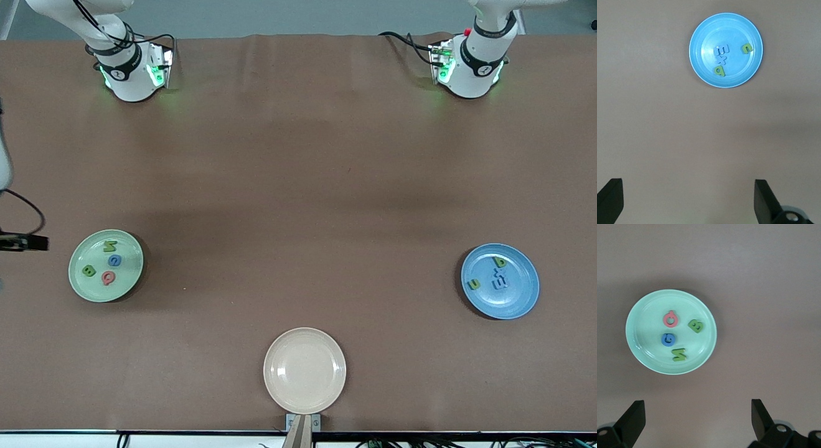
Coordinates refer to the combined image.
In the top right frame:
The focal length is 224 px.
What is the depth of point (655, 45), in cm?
64.5
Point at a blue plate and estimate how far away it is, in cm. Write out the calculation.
Pixel: (706, 73)
Opposite edges: (689, 50), (763, 50)
Size in the image = 763 - 689 = 74 px
Physical size ≈ 20.0 cm
Depth = focal length × physical size / size in the image = 224 × 20.0 / 74 = 60.5 cm
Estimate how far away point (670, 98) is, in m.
0.667
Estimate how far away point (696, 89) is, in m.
0.656
